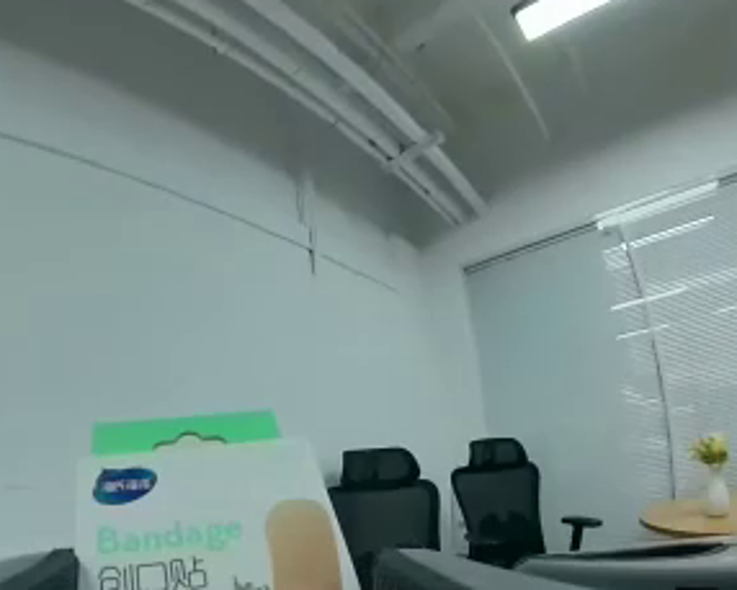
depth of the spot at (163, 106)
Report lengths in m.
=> 1.523
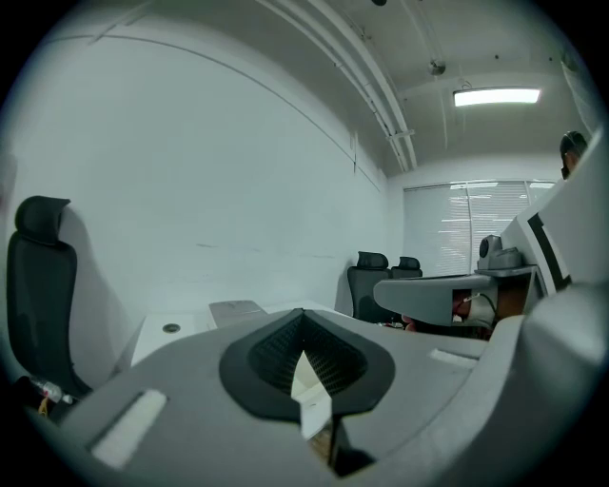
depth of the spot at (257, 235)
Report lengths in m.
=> 0.733
